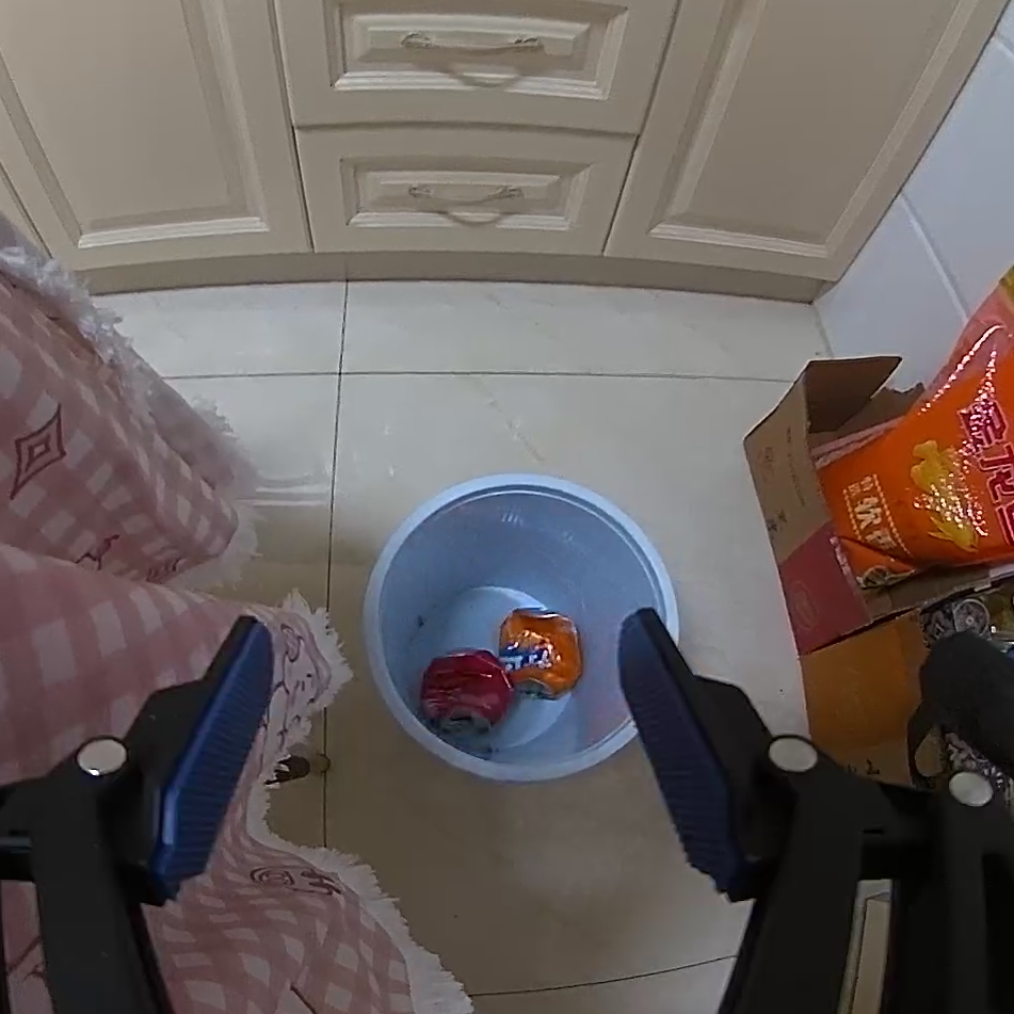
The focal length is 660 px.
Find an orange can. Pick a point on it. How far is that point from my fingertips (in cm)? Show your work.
Where the fingertips would meet: at (441, 629), depth ≈ 13.1 cm
Orange can: at (541, 652), depth ≈ 69.4 cm
Forward = object depth - fingertip depth = 69.4 - 13.1 = 56.3 cm
Right of the fingertips ≈ 10.8 cm
Down from the fingertips ≈ 17.8 cm
Straight-line distance = √(forward² + right² + down²) = √(56.3² + 10.8² + 17.8²) = 60.0 cm
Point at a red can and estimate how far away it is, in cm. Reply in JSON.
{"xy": [464, 686], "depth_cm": 66.7}
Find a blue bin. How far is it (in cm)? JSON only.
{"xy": [608, 534], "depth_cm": 54.8}
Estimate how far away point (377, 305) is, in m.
0.939
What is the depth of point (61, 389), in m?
0.188
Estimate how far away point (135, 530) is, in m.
0.266
